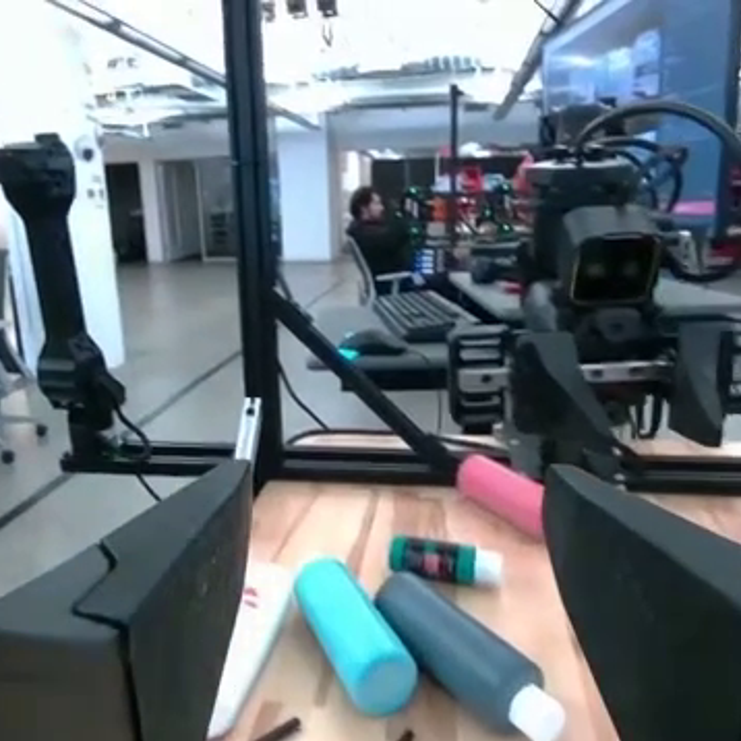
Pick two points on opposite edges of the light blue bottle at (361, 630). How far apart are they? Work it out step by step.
True span ≈ 4.9 cm
Opposite edges: (324, 654), (382, 618)
Span in the image = √((382 - 324)² + (654 - 618)²) = 68 px
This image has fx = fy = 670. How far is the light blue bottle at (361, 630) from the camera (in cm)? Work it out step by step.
Depth = focal length · true span / span in the image = 670 · 4.9 / 68 = 48.3 cm
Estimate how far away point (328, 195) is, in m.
5.526
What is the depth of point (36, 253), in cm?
72.8
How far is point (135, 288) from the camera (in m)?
6.011
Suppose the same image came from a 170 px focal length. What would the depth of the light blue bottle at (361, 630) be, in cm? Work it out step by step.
Depth = focal length · true span / span in the image = 170 · 4.9 / 68 = 12.3 cm
